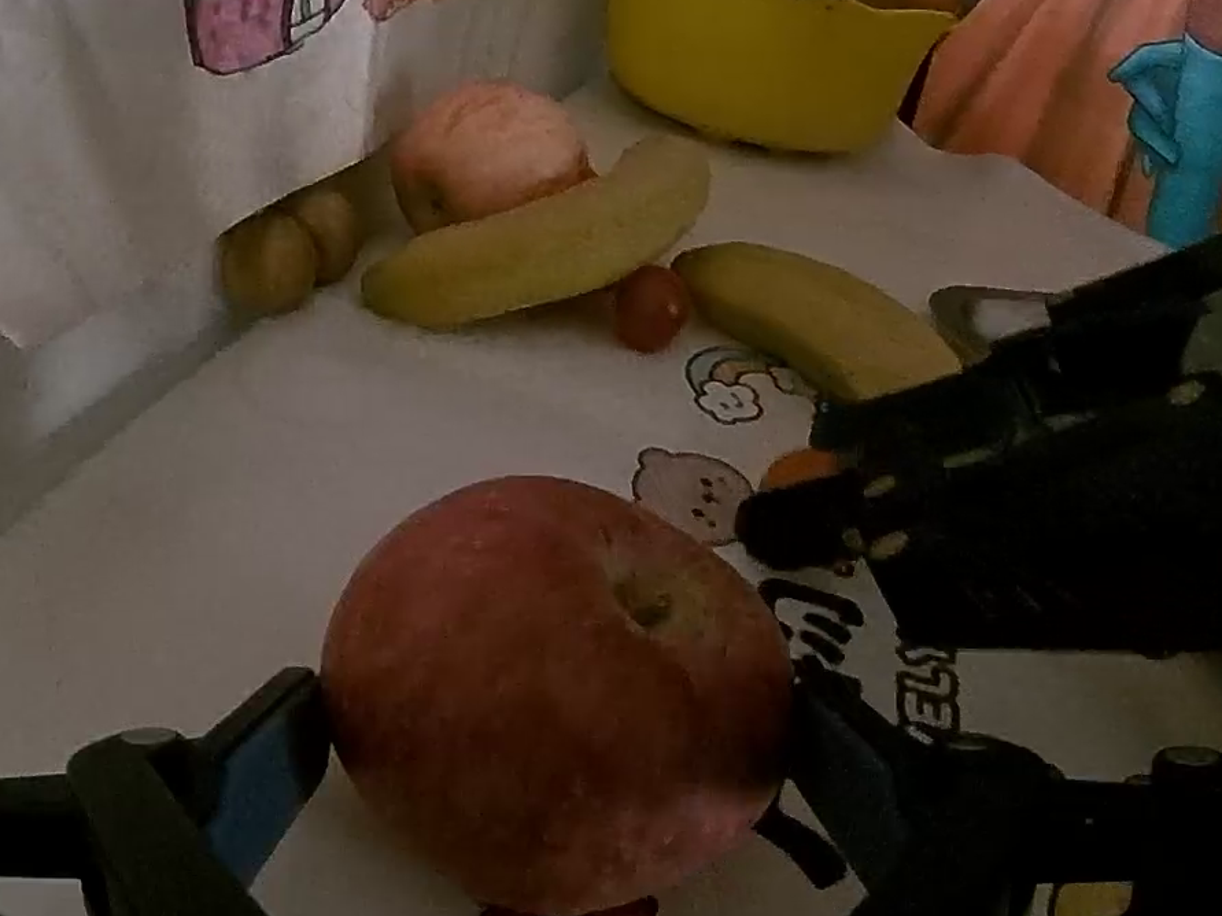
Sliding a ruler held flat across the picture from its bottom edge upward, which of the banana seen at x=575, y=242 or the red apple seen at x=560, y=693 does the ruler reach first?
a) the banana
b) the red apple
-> b)
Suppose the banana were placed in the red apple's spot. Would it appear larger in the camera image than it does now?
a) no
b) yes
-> b)
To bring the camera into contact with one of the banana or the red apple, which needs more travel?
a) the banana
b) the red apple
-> a)
